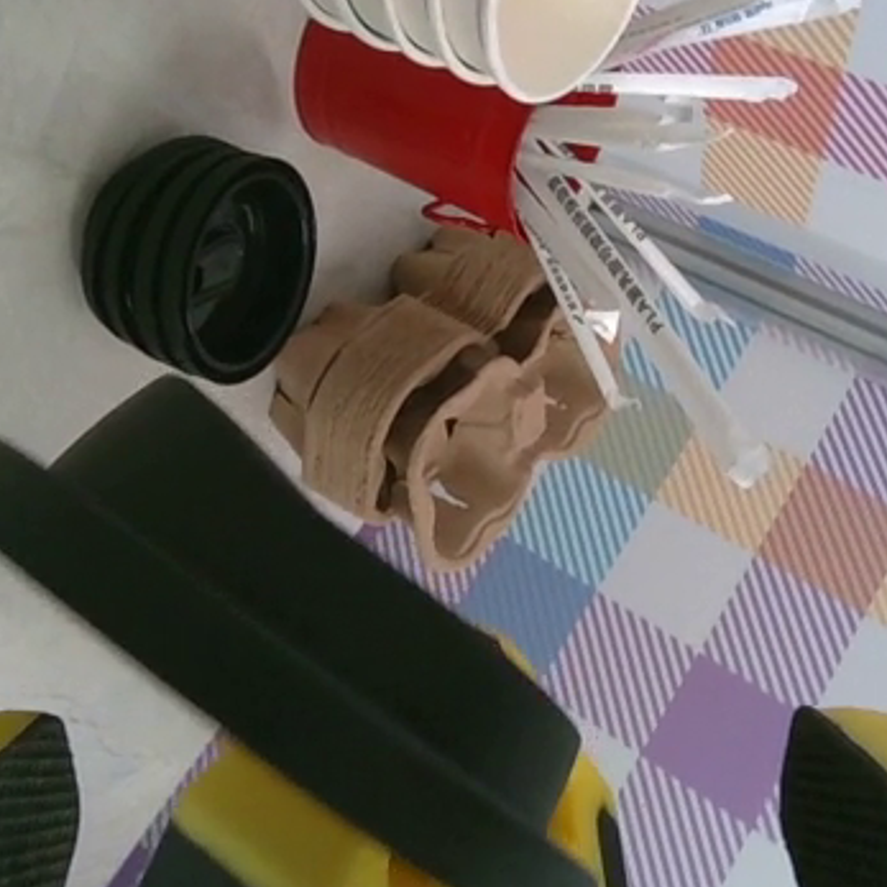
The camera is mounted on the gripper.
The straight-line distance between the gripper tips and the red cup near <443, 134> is 35.2 cm.
